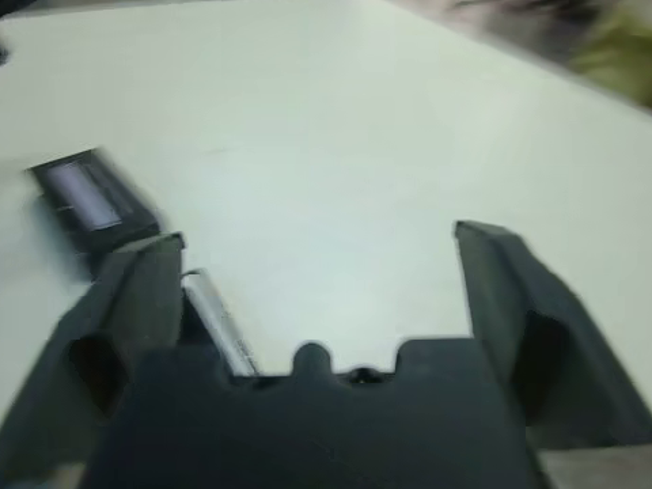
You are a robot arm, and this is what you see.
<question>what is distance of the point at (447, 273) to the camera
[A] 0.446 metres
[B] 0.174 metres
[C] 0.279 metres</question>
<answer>C</answer>
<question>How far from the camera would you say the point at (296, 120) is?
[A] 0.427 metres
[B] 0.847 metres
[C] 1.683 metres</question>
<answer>A</answer>
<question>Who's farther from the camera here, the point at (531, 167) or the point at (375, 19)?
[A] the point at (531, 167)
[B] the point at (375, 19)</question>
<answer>B</answer>
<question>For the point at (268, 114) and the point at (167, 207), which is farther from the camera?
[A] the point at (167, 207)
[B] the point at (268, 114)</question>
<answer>B</answer>
